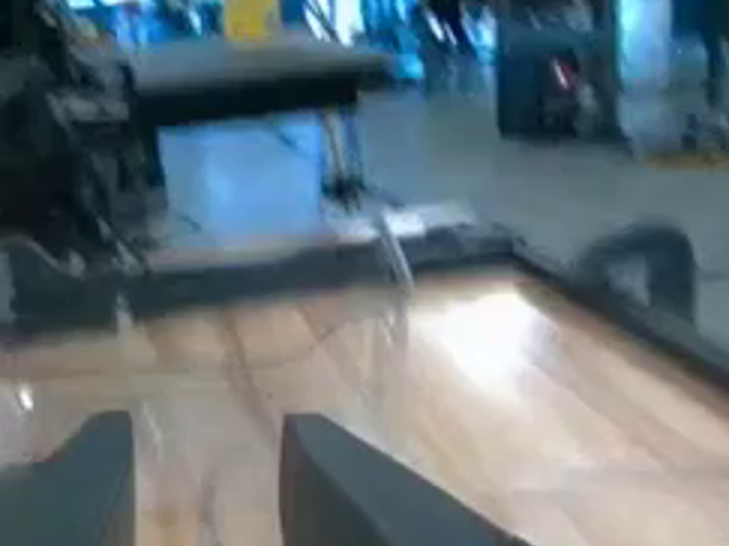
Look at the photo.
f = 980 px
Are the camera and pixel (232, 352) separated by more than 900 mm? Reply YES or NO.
NO.
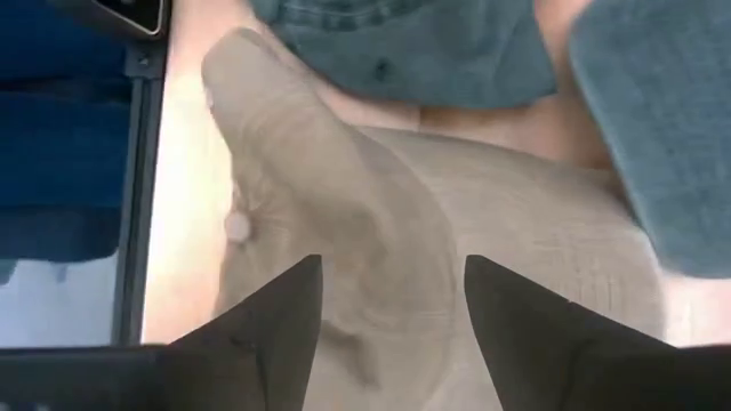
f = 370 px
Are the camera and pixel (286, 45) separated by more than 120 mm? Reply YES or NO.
YES.
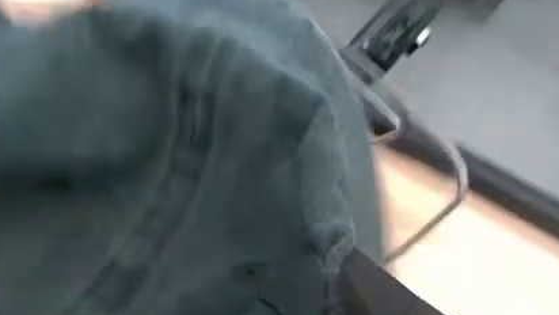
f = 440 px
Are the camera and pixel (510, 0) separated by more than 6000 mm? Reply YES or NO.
NO.
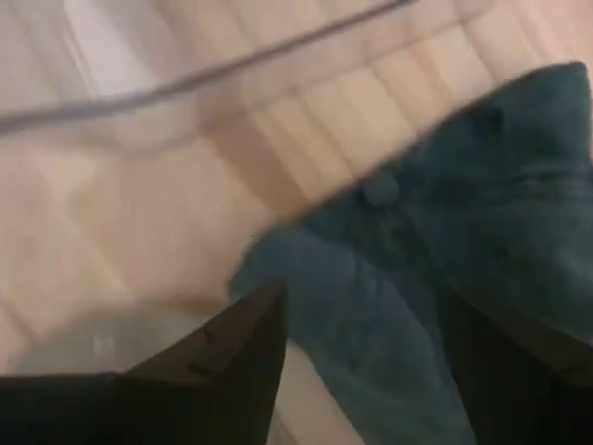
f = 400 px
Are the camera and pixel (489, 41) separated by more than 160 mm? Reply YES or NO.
YES.
